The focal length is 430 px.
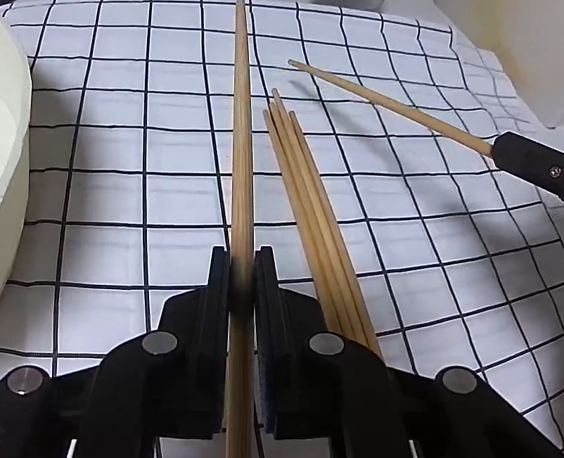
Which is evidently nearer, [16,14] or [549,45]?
[16,14]

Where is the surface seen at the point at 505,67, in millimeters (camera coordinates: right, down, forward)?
(286, -187, 462)

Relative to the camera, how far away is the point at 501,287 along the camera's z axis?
11.13 inches

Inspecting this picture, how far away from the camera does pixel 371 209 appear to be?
0.292 meters

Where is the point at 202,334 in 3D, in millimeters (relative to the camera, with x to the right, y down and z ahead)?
(-15, 22, 84)

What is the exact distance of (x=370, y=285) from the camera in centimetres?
25.9

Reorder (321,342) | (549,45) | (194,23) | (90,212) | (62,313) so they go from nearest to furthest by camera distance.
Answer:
(321,342), (62,313), (90,212), (194,23), (549,45)

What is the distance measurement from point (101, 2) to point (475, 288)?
1.261 ft

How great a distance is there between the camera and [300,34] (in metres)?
0.377

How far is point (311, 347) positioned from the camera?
3.21 inches

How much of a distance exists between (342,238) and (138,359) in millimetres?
202

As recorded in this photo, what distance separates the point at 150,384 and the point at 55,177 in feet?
0.684

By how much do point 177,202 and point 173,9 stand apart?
0.202 metres

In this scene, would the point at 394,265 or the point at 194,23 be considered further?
the point at 194,23

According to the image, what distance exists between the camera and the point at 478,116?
38.9cm

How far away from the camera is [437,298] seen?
0.265 m

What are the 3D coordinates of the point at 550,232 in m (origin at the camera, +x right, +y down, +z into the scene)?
(0.235, 0.013, 0.327)

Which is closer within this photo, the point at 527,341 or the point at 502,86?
the point at 527,341

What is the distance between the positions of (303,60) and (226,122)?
0.382 feet

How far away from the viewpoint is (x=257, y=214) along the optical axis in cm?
26.5

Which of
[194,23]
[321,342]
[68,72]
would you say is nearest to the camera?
[321,342]

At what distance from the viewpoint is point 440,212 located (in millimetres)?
308

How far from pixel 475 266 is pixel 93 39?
0.349m
